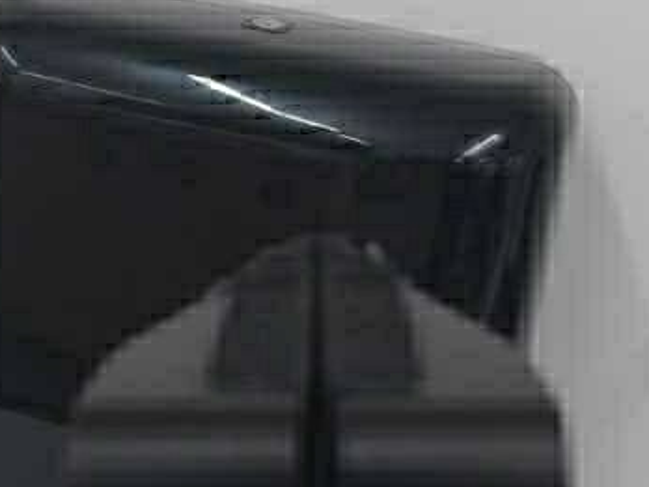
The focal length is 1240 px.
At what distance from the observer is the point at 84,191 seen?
1.922 ft

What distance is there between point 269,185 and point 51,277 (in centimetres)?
12.1

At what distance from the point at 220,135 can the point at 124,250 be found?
0.074 m

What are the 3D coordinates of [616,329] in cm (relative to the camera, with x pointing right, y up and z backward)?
(16.9, -5.0, -71.7)

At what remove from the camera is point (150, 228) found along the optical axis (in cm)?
58.2

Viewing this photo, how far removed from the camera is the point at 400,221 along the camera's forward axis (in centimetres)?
56.1

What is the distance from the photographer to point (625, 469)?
737mm

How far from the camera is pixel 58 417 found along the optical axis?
0.614 m

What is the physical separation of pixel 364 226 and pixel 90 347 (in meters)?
0.150

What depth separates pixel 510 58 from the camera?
62.4cm

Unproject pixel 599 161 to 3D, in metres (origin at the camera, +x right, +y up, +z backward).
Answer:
(0.154, 0.046, -0.692)

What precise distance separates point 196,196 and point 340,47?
0.101 meters

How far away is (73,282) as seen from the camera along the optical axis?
0.598 metres

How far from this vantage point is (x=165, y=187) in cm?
57.5

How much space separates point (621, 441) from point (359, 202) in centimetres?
27.2

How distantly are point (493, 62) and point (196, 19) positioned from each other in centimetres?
14.7

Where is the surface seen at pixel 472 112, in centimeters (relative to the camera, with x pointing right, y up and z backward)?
(6.8, 6.0, -56.5)

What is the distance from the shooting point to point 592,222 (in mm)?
703
